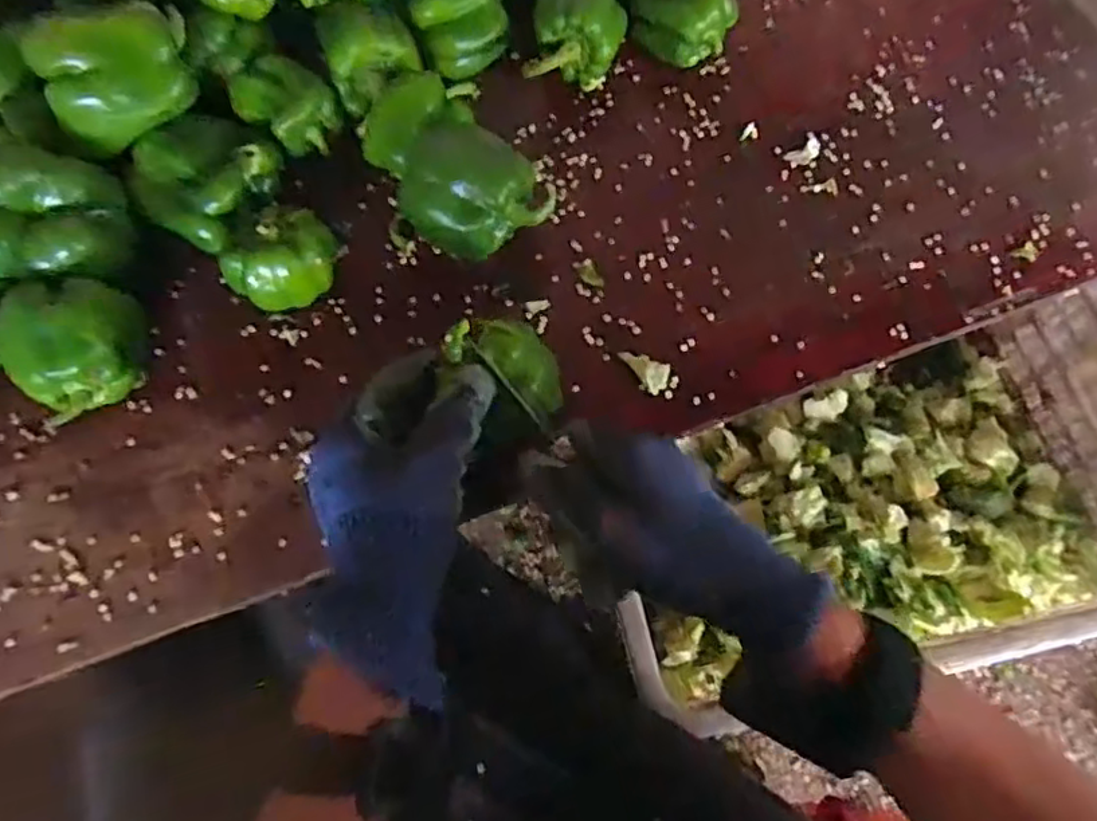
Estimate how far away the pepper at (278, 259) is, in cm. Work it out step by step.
Edges: (217, 257), (339, 257)
True size ≈ 7.7 cm
Size in pixels = 339 - 217 = 122 px
Focal length ≈ 760 px
Depth = focal length * true size / size in pixels = 760 * 7.7 / 122 = 48.0 cm
